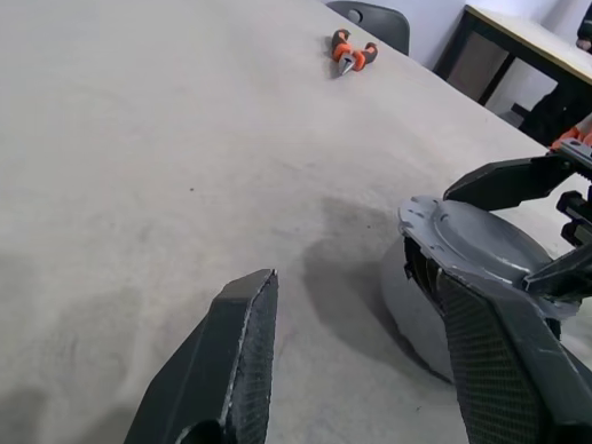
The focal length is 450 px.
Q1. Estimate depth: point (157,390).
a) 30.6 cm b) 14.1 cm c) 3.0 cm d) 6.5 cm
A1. d

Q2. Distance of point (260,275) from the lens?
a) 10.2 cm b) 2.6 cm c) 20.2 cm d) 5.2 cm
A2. a

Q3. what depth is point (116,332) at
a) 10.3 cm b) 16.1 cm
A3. b

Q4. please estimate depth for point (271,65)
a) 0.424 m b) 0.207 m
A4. a

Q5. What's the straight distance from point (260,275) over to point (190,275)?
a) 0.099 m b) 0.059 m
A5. a

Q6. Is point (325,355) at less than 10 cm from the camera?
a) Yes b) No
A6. b

